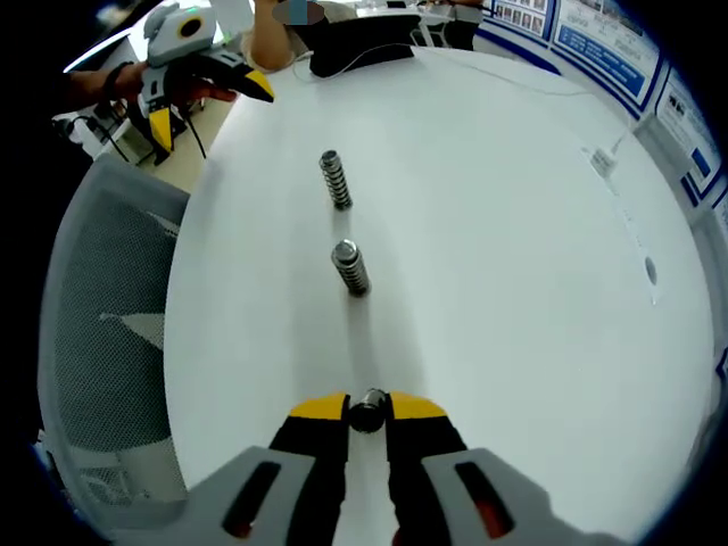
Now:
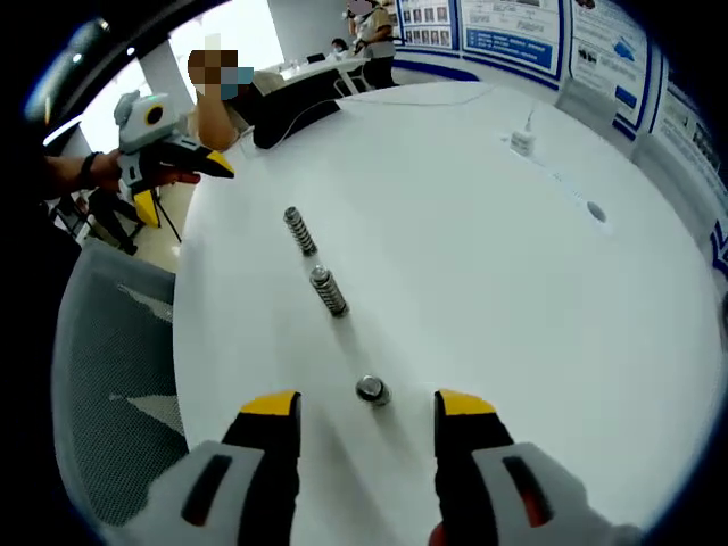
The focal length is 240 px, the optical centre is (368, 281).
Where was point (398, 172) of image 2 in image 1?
[466, 143]
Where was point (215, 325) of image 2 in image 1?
[218, 266]
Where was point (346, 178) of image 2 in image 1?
[405, 131]
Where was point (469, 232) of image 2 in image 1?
[526, 241]
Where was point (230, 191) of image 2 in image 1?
[268, 116]
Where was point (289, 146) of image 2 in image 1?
[347, 81]
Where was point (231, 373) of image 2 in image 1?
[223, 325]
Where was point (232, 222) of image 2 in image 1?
[264, 150]
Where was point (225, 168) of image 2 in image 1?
[265, 91]
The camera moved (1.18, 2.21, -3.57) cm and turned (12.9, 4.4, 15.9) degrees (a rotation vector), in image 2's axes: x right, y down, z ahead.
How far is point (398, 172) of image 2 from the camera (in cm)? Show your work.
In image 1: (466, 143)
Lens distortion: too large to triangulate
Depth ≈ 30.0 cm
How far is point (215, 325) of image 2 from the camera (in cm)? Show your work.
In image 1: (218, 266)
Lens distortion: too large to triangulate
Depth ≈ 21.4 cm
